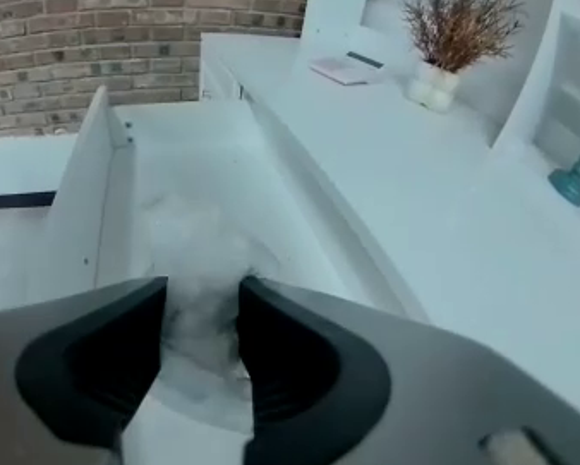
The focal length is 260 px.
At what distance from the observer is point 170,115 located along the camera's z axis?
0.39 meters

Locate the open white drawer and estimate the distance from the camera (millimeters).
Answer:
(91,187), 260 millimeters

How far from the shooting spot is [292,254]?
34.9cm

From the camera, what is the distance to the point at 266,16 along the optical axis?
29.05 inches

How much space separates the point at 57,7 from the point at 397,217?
40.35 inches

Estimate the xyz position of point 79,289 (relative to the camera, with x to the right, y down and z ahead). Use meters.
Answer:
(-0.172, 0.061, 0.181)

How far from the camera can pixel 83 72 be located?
58.2 centimetres

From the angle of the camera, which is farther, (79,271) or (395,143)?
(395,143)

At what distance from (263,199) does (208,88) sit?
455 millimetres

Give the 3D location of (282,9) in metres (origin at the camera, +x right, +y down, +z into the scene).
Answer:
(0.023, -0.803, 0.742)

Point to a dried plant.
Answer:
(453,33)

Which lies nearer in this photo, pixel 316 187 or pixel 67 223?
pixel 67 223

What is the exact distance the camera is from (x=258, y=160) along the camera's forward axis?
1.487 feet

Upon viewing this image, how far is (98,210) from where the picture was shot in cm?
28.4

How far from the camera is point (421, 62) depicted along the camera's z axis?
432mm

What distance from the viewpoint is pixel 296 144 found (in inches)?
12.80

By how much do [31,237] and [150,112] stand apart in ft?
3.15

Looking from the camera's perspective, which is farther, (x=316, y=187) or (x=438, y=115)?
(x=438, y=115)

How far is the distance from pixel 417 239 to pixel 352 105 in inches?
10.63
